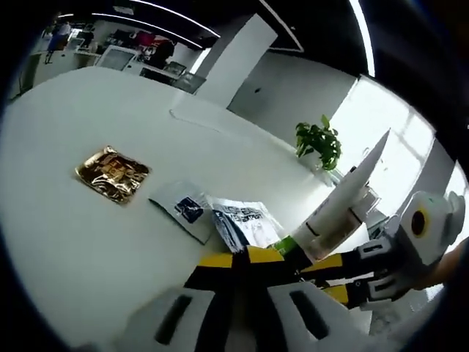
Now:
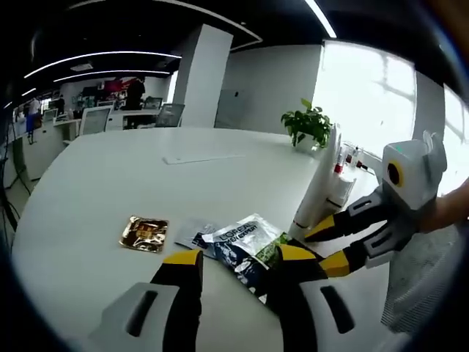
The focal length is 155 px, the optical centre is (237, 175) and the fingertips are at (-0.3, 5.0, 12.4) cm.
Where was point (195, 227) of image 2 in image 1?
[185, 190]
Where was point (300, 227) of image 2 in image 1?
[312, 233]
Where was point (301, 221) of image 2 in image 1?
[315, 228]
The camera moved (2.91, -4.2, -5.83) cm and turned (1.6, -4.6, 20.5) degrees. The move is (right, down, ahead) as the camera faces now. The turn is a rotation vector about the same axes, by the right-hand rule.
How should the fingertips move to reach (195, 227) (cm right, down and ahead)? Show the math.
Match in image 1: (185, 190)
Lens distortion: too large to triangulate
Estimated depth ~ 22.0 cm
Right of the camera ~ -6.4 cm
Down from the camera ~ 7.9 cm
From the fingertips = (right, down, depth) - fingertips = (-6.4, 7.9, 22.0) - (-0.3, 5.0, 12.4) = (-6.1, 2.9, 9.6) cm
Between the fingers? no
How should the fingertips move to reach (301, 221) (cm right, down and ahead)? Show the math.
Match in image 1: (315, 228)
Lens distortion: too large to triangulate
Estimated depth ~ 21.2 cm
Right of the camera ~ 9.6 cm
Down from the camera ~ 6.9 cm
From the fingertips = (right, down, depth) - fingertips = (9.6, 6.9, 21.2) - (-0.3, 5.0, 12.4) = (9.9, 1.9, 8.8) cm
Between the fingers? no
